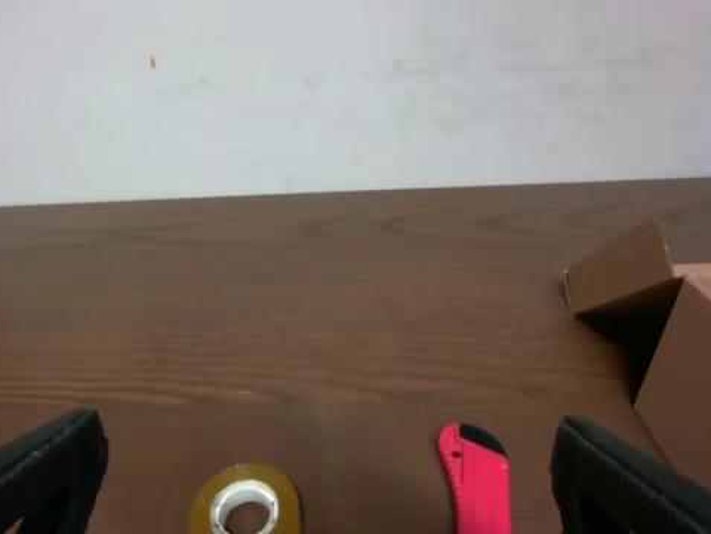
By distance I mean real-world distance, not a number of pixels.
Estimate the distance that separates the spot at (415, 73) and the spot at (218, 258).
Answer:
about 0.289 metres
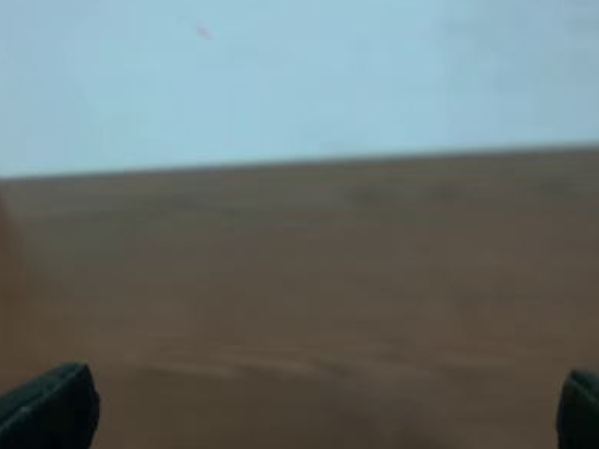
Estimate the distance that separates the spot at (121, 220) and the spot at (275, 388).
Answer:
about 0.304 metres
